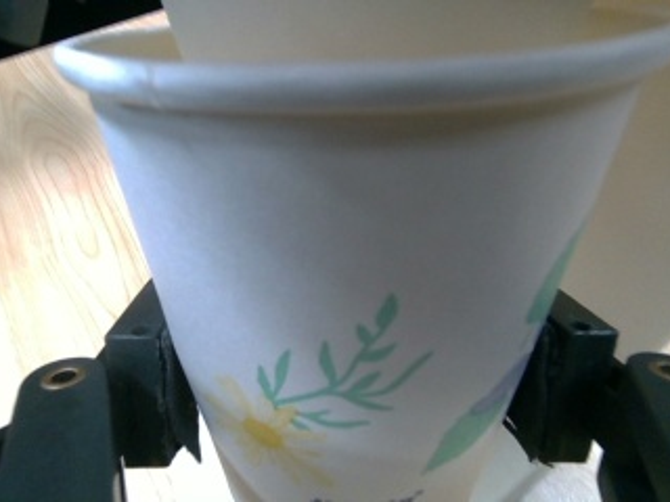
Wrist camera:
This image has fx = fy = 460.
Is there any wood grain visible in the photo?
Yes, there is light wood grain on the left side.

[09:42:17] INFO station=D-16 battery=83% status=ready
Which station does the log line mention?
The log line mentions station D-16.

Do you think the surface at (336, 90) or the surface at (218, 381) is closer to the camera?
the surface at (336, 90)

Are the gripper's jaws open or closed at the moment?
Open, on either side of a cup.

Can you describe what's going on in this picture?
A white paper cup with a printed floral pattern fills most of the view, with another pale cup-like item sitting inside it. Black gripper jaws are on its left and right sides. A light wood-grain surface shows in the background on the left.

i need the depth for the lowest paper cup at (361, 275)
45 mm

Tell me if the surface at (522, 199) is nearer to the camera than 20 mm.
no

